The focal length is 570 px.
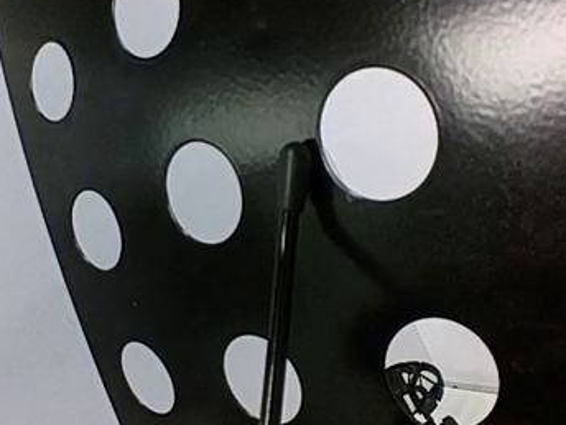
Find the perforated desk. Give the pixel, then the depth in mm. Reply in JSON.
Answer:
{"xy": [514, 134], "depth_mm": 77}

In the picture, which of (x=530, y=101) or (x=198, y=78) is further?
(x=198, y=78)

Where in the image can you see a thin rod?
(277,348)

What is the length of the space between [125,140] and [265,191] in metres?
0.041

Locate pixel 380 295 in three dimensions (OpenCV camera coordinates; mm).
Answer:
(17, 14, 98)

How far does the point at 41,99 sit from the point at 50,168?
20 millimetres

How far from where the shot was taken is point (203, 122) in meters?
0.113

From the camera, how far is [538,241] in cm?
7.9

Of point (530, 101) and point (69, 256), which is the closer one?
point (530, 101)

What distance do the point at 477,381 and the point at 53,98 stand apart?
0.123m

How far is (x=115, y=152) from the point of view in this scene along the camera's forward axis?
0.429ft

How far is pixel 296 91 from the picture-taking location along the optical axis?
0.097m

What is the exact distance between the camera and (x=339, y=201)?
0.319ft

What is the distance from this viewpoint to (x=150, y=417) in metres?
0.154

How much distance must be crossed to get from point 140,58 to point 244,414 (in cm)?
8.6

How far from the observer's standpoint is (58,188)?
15.1 centimetres

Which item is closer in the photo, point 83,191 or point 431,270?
point 431,270

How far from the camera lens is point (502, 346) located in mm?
87

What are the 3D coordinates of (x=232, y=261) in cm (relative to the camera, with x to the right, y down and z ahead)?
(-1.0, 1.0, 11.8)
